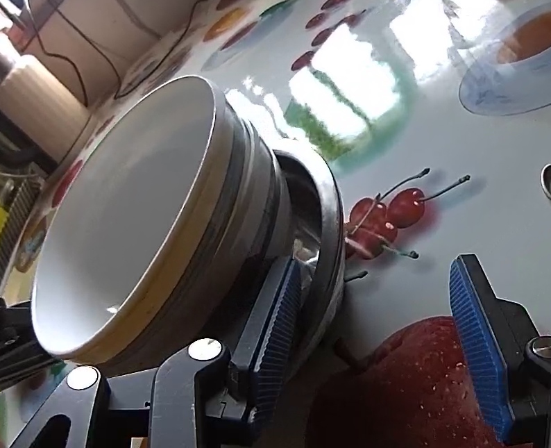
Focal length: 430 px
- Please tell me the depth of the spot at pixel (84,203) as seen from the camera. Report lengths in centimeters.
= 18.1
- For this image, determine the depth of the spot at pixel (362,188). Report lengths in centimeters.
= 19.3
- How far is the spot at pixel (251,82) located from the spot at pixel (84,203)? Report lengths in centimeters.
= 20.1
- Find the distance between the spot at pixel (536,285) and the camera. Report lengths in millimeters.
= 116
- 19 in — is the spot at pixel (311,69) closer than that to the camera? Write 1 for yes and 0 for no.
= 1
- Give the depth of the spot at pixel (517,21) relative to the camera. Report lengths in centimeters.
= 17.4
